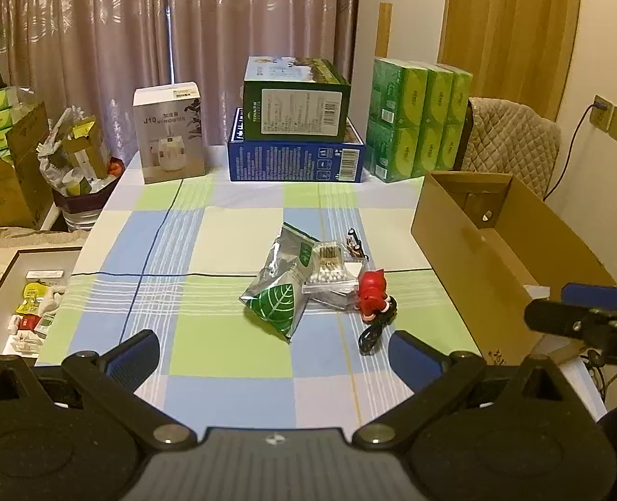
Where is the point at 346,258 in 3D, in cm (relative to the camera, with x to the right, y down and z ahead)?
(6.1, 1.3, 56.5)

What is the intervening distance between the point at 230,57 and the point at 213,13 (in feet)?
0.764

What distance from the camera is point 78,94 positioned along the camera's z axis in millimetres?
1341

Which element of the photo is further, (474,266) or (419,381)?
(474,266)

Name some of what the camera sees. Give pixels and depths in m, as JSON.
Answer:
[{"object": "red toy", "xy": [371, 290], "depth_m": 0.469}, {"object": "silver pouch", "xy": [280, 289], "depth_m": 0.456}, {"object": "desk", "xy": [209, 242], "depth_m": 0.567}]

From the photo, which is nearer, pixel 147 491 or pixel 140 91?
pixel 147 491

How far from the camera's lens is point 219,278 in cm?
50.9

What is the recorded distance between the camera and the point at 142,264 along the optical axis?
0.512 metres

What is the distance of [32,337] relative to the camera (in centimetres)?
61.7

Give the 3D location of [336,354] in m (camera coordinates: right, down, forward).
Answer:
(0.037, 0.131, 0.428)

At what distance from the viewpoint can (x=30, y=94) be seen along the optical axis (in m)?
1.007

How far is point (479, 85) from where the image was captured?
0.816m

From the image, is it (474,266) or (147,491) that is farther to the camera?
(474,266)

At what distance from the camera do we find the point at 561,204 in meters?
0.940

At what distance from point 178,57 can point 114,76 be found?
343 mm

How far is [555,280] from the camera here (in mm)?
509

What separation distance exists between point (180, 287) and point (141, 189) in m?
0.305

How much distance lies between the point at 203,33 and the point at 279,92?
108.3 centimetres
